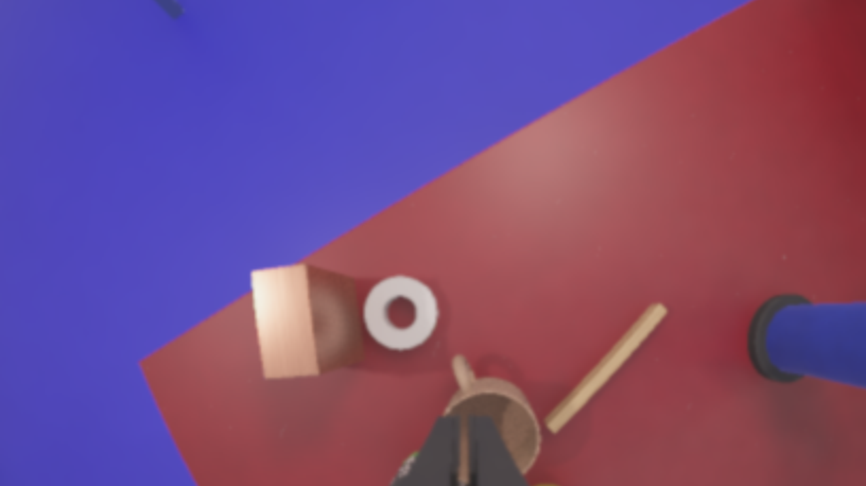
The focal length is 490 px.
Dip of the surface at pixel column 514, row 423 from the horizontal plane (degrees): 1
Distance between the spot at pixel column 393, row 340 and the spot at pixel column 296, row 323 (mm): 120
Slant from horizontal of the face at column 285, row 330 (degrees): 0
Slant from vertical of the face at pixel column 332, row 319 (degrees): 0
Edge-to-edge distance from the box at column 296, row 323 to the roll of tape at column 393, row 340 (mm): 11
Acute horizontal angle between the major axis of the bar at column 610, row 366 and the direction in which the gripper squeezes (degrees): 45
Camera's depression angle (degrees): 79
